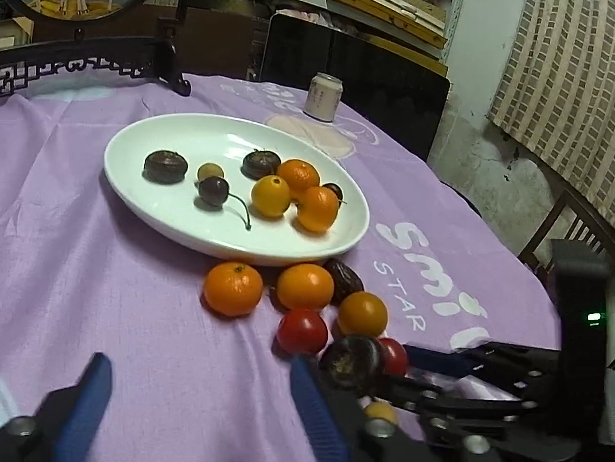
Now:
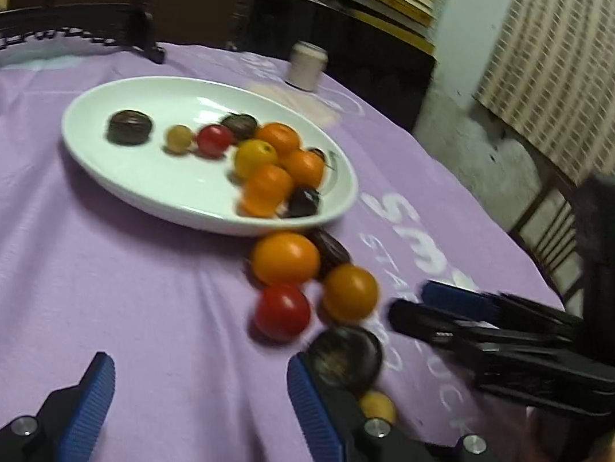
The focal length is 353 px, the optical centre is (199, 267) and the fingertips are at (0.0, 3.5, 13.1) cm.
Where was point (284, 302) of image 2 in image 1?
[304, 324]
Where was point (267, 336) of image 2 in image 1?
[289, 353]
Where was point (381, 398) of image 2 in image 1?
[385, 403]
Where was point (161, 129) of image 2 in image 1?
[193, 168]
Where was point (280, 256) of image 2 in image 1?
[301, 285]
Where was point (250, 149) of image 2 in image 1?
[272, 186]
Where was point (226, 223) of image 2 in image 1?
[252, 255]
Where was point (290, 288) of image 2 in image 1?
[309, 312]
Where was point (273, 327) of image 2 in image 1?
[294, 346]
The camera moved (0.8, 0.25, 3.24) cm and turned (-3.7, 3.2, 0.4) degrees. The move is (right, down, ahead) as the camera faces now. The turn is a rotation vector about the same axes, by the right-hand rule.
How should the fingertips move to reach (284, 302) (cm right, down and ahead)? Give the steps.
Match in image 1: (304, 324)
Lens distortion: small
With the camera's turn undone = (304, 324) rotated by (3.7, -3.2, -0.4) degrees = (282, 300)
Shift in x = 282 - 284 = -2 px, too small to triangulate
Depth: about 17.8 cm
Right of the camera = (x - centre x) * depth / focal length = (284 - 199) * 17.8 / 353 = 4.3 cm
Down from the camera = (y - centre y) * depth / focal length = (302 - 267) * 17.8 / 353 = 1.8 cm
From the fingertips = (right, down, depth) - fingertips = (4.3, 1.8, 17.8) - (0.0, 3.5, 13.1) = (4.3, -1.7, 4.7) cm
Would the fingertips close on that exact spot? no
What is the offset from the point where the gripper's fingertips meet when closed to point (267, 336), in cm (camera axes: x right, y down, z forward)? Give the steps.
Match in image 1: (289, 353)
Lens distortion: small
With the camera's turn undone = (289, 353) rotated by (3.7, -3.2, -0.4) degrees = (268, 328)
Shift in y = 328 - 336 = -8 px, too small to triangulate
Depth: about 18.0 cm
Right of the camera: about 3.6 cm
Down from the camera: about 3.6 cm
From the fingertips = (right, down, depth) - fingertips = (3.6, 3.6, 18.0) - (0.0, 3.5, 13.1) = (3.6, 0.1, 4.9) cm
Would the fingertips close on that exact spot? no
